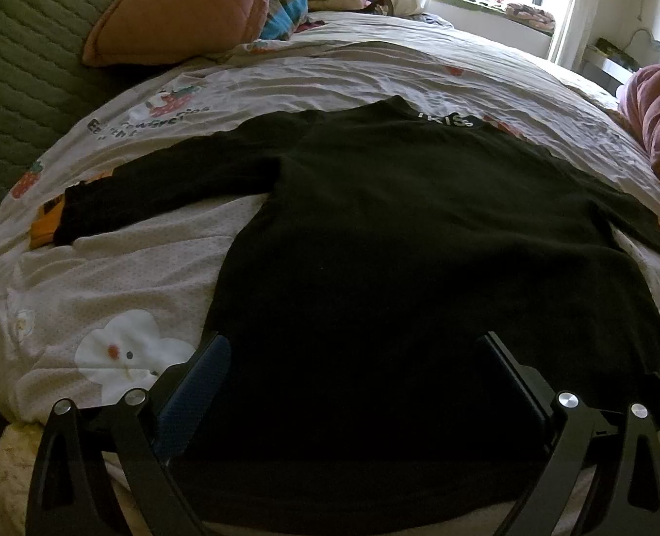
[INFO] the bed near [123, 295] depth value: 179 mm
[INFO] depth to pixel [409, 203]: 252 mm
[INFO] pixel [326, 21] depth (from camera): 987 mm
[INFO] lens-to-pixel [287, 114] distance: 356 mm
